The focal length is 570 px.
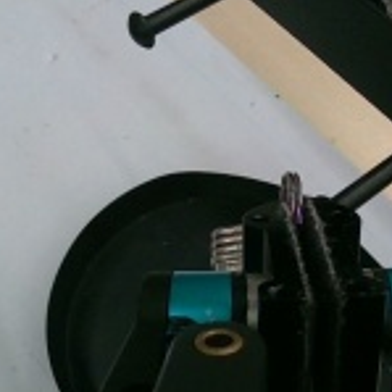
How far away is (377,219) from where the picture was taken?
320 mm

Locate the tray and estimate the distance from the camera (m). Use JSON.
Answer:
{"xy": [88, 261], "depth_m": 0.305}

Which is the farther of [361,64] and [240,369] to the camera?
[361,64]

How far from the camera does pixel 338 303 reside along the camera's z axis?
79 mm

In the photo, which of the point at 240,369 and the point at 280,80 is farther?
the point at 280,80

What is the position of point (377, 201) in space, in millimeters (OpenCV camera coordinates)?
(106, 3, 326)

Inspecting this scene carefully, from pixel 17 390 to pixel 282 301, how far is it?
0.240m

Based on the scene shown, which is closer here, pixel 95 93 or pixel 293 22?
pixel 293 22

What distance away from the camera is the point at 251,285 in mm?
90

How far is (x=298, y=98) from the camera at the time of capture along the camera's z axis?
14.46 inches

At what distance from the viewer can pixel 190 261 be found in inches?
12.24

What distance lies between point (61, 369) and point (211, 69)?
211mm

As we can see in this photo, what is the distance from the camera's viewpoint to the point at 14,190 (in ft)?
1.123

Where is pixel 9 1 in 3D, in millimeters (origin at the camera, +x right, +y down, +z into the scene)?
(-131, -137, 420)

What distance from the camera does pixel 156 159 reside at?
1.138ft

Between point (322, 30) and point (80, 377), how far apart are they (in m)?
0.203

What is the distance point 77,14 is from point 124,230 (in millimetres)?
176

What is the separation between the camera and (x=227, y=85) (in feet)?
1.219
